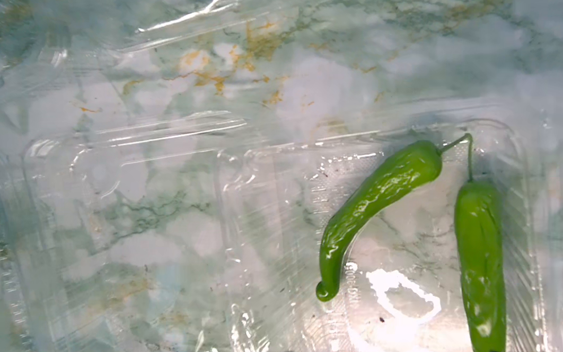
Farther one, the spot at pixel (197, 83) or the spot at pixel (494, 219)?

The spot at pixel (197, 83)

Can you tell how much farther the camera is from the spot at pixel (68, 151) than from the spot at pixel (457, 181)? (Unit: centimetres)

11.1 centimetres

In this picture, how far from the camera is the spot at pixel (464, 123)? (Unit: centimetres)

15.8 centimetres

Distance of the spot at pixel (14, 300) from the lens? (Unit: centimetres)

31.6 centimetres

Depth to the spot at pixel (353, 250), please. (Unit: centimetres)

19.2 centimetres

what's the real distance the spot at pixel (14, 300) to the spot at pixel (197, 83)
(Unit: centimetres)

21.2 centimetres

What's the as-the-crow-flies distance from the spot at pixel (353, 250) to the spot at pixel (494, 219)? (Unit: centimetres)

7.7 centimetres

